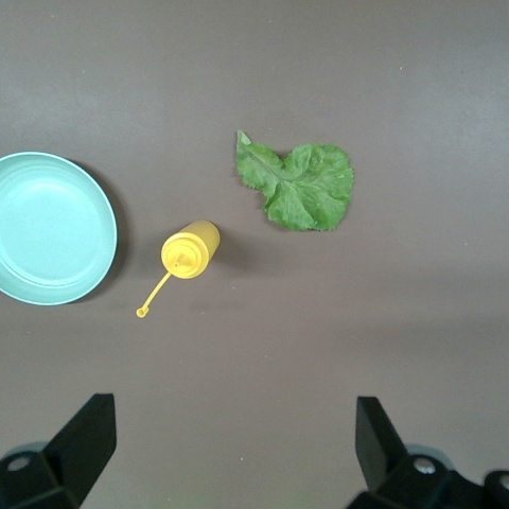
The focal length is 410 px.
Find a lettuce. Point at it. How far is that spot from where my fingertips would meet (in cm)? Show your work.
Where the fingertips would meet: at (239, 405), depth ≈ 16.4 cm
Lettuce: at (301, 186), depth ≈ 53.0 cm
Ahead = object depth − fingertip depth = 53.0 − 16.4 = 36.6 cm
Right of the fingertips ≈ 5.6 cm
Down from the fingertips ≈ -15.0 cm
Straight-line distance = √(ahead² + right² + down²) = √(36.6² + 5.6² + (-15.0)²) = 39.9 cm
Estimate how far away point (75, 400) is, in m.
0.600
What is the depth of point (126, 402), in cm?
60.1
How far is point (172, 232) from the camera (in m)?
0.550
